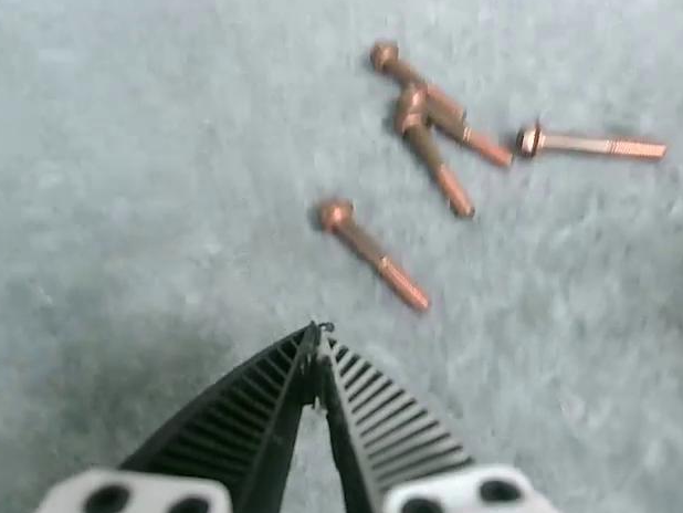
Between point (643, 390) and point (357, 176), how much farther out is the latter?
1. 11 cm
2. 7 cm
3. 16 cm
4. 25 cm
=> 2
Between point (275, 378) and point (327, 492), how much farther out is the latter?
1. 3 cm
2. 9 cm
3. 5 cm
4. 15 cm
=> 2
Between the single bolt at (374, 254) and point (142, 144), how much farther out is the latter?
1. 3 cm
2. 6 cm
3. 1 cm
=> 2
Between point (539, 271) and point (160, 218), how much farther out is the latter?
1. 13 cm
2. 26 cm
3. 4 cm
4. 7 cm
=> 3
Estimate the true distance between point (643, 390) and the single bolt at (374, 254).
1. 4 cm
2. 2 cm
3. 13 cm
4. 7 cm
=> 3
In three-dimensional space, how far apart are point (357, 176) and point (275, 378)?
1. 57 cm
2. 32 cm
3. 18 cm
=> 3
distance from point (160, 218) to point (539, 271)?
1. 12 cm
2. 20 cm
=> 2
